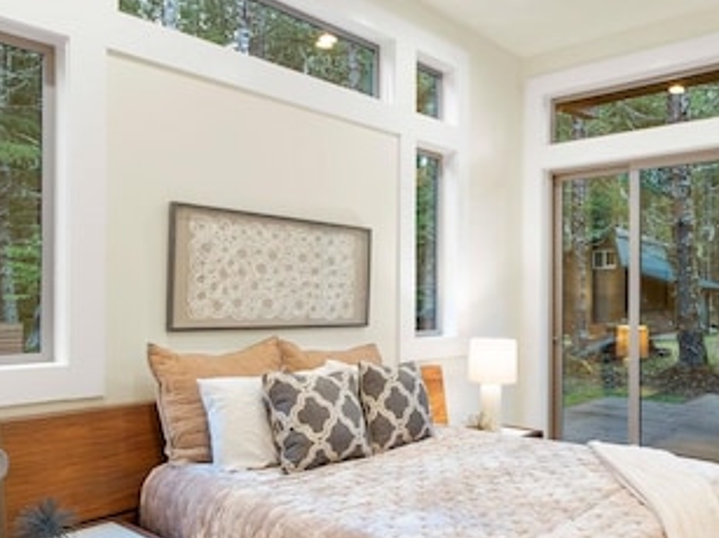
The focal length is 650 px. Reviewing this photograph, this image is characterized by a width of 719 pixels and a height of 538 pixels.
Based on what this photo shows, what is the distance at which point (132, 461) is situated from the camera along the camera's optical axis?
291 cm

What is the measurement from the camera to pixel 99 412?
9.42 feet

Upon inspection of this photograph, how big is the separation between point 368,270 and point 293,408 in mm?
1406

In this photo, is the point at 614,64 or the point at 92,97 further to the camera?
the point at 614,64

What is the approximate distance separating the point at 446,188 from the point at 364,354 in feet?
5.08

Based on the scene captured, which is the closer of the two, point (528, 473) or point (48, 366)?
point (528, 473)

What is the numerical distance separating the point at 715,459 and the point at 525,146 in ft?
9.12

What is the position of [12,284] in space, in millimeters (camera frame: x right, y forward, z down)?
(-1339, 2967, 78)

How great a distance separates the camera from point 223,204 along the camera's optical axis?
3422 millimetres

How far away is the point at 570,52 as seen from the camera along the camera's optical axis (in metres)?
4.89

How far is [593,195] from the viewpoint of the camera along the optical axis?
4.86 meters

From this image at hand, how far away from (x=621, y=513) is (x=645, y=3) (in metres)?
3.53

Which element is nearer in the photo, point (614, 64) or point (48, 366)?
point (48, 366)

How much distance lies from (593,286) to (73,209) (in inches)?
139

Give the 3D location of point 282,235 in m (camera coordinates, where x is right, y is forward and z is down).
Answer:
(-0.37, 3.61, -0.17)

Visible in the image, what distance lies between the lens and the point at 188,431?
9.39 feet

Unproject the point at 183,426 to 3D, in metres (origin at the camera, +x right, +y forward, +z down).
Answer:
(-0.69, 2.87, 0.67)

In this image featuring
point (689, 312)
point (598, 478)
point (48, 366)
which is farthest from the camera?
point (689, 312)

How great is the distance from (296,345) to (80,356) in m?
1.03

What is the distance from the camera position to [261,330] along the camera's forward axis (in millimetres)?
3523

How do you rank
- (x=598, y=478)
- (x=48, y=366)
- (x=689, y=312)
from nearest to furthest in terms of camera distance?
(x=598, y=478) < (x=48, y=366) < (x=689, y=312)

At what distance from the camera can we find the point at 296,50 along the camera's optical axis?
12.7 feet

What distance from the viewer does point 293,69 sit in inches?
150
